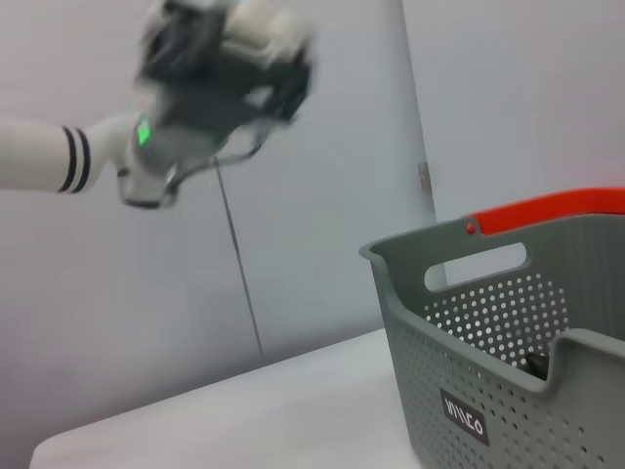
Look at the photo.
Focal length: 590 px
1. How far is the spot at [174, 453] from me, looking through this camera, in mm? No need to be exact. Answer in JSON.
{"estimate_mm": 637}
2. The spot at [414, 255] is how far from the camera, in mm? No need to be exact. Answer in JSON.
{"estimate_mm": 557}
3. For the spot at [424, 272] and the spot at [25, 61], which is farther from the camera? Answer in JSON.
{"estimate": "spot at [25, 61]"}
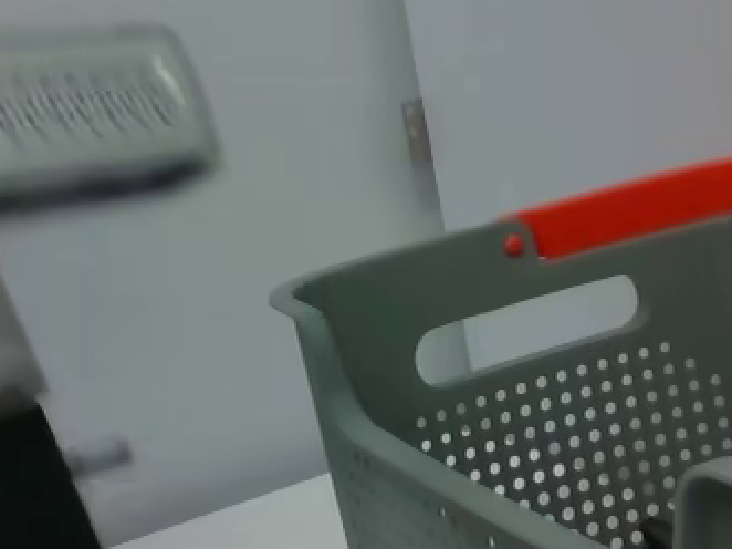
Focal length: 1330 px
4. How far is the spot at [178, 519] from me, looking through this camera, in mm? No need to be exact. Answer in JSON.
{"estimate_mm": 873}
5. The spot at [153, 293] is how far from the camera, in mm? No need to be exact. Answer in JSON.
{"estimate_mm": 840}
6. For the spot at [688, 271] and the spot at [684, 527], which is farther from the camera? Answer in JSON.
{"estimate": "spot at [688, 271]"}
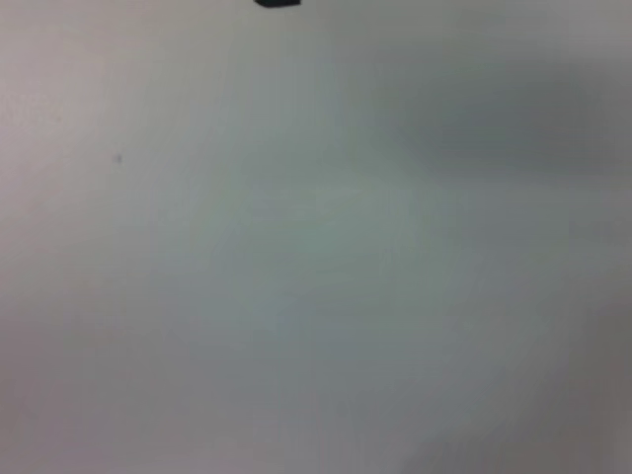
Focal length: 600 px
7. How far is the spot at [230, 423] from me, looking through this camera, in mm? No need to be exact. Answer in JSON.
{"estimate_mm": 203}
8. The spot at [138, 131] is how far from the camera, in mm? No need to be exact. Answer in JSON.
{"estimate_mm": 245}
